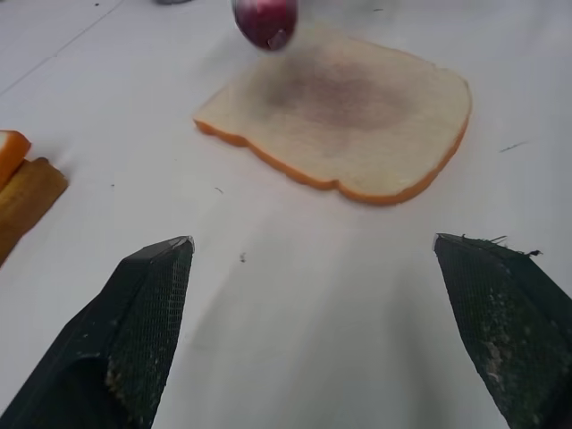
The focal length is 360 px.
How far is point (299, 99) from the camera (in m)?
0.195
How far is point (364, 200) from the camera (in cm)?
16.0
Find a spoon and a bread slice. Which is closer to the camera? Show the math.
Spoon: at (266, 21), depth ≈ 14.6 cm
Bread slice: at (350, 115), depth ≈ 18.3 cm
Depths: 14.6 < 18.3
Closer to the camera: spoon
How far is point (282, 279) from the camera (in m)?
0.150
